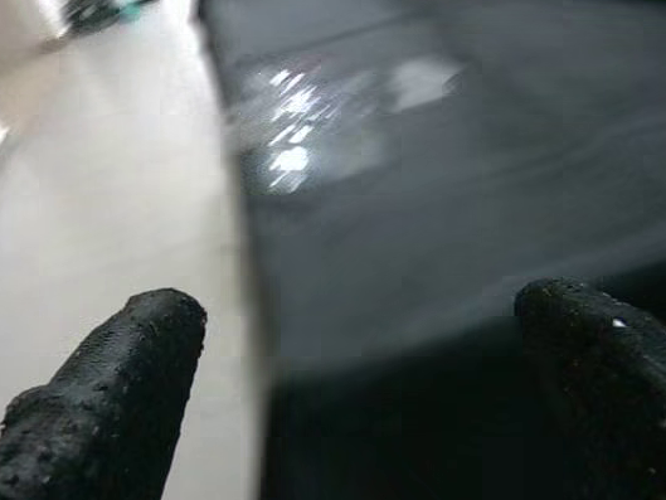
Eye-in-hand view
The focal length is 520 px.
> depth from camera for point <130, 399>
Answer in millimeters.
Somewhere near 68 mm.
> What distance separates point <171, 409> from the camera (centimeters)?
8.3 cm, roughly.
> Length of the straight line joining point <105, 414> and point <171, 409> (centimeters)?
Close to 2.1 cm.
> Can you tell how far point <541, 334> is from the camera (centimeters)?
Maybe 8.9 cm.
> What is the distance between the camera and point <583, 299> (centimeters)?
Around 8.6 cm.
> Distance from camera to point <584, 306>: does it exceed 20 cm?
no
